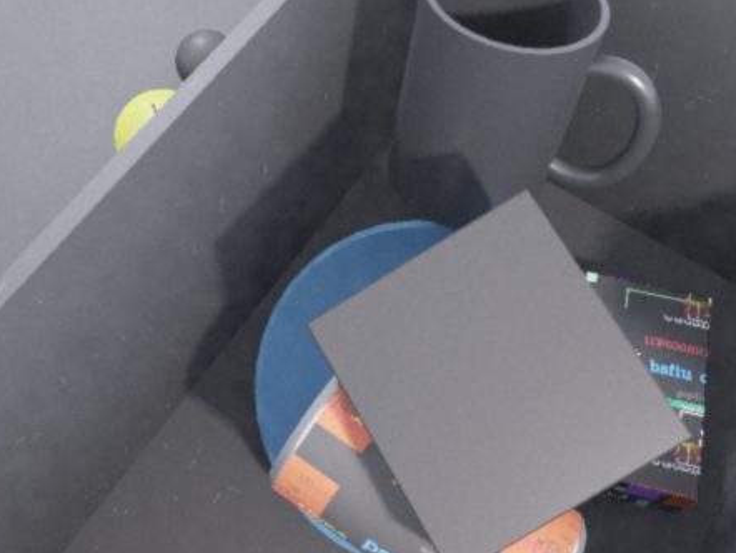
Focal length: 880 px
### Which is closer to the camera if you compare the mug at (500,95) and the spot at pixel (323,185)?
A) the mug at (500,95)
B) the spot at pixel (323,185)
A) the mug at (500,95)

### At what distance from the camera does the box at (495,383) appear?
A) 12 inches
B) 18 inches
A) 12 inches

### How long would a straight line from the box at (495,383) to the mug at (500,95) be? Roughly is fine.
5 inches

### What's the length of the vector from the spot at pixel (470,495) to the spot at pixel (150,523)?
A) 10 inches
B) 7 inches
A) 10 inches

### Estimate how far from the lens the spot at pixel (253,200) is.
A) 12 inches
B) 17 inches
B) 17 inches

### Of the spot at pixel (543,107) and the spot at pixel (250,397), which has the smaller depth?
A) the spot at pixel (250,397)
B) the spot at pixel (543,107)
B) the spot at pixel (543,107)

